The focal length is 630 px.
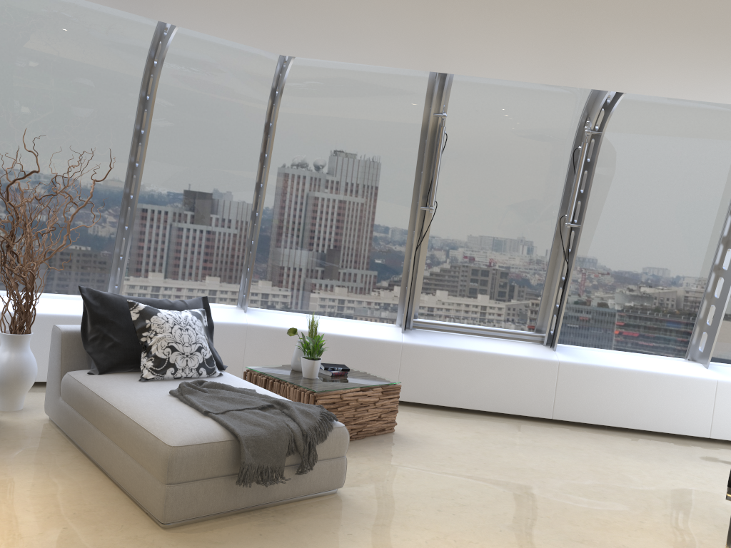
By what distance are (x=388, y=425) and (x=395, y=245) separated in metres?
2.00

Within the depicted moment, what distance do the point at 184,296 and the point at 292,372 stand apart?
186cm

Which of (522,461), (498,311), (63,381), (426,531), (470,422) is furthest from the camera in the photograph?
(498,311)

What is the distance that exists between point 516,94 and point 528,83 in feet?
0.51

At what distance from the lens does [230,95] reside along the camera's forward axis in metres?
5.88

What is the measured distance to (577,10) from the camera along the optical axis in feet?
11.3

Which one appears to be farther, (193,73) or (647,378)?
(647,378)

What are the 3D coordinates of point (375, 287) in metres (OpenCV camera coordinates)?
(0.10, 0.14, 6.62)

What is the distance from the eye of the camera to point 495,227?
6.36m

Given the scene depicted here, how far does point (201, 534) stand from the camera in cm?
308

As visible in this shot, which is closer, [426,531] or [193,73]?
[426,531]

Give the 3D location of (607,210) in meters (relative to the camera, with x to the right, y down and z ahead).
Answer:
(2.38, -0.62, 6.24)

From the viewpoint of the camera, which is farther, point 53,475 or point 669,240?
point 669,240

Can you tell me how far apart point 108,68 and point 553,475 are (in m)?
4.82

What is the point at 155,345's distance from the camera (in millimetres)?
4246

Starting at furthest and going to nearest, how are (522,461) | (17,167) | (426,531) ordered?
1. (17,167)
2. (522,461)
3. (426,531)

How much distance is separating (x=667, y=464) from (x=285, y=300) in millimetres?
3889

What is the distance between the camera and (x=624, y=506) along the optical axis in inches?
163

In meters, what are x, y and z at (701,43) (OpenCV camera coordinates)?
(1.97, -1.35, 3.71)

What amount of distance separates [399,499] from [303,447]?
30.3 inches

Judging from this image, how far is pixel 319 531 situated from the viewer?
3.25 metres

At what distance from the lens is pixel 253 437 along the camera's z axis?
10.8ft

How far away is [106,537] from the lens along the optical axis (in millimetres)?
2939
